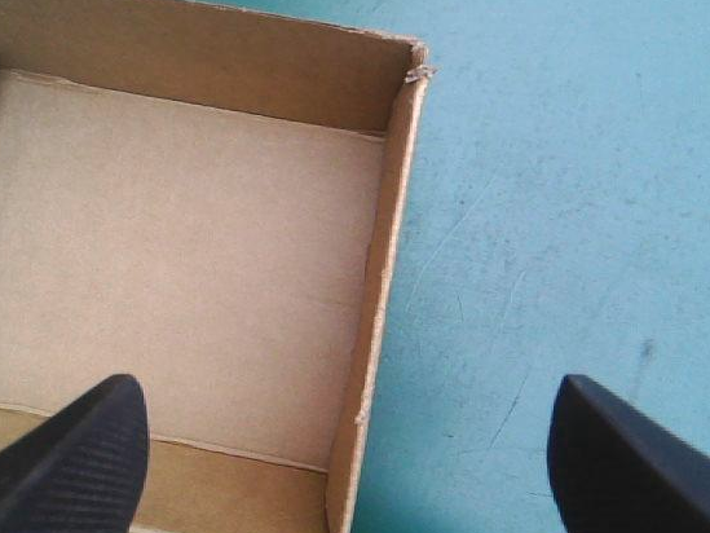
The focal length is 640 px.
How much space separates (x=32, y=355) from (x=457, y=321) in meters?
0.22

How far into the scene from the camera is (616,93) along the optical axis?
34.9cm

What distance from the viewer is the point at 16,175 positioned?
0.34m

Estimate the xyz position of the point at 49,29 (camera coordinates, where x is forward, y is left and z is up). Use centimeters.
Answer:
(27.7, 13.4, 10.4)

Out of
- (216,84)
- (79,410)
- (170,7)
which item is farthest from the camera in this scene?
(216,84)

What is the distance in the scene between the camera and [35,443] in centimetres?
9.2

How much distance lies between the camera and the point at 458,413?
1.085 feet

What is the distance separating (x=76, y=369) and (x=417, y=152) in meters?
0.21

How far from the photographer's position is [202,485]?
0.28 m

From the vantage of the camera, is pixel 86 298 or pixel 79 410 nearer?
pixel 79 410

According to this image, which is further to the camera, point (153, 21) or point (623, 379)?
point (623, 379)

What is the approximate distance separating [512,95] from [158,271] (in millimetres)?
213

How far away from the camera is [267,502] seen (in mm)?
275

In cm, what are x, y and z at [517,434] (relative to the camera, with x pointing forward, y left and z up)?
(32.9, -8.2, -8.5)

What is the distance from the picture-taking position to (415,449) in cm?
32.8

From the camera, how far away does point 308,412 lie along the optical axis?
0.33 meters

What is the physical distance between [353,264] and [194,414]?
0.11m

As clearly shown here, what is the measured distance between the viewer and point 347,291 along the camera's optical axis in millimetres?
336

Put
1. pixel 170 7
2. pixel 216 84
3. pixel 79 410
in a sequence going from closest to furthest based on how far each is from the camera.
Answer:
pixel 79 410
pixel 170 7
pixel 216 84

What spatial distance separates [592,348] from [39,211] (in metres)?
0.30

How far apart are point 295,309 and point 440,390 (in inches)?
3.37

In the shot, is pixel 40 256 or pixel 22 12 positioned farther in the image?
pixel 40 256

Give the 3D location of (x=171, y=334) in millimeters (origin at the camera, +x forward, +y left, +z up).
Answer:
(332, 96, -35)
